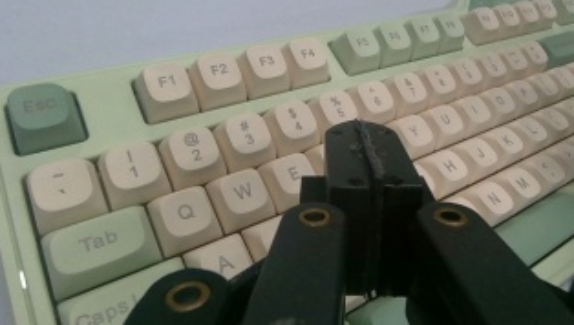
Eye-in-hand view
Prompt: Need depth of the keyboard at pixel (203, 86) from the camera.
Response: Approximately 141 mm.

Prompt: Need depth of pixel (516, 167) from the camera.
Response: Approximately 166 mm.

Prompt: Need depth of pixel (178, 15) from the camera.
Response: Approximately 213 mm.

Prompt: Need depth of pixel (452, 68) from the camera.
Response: Approximately 180 mm.

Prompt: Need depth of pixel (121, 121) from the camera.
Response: Approximately 137 mm.

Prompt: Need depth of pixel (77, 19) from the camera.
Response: Approximately 197 mm.

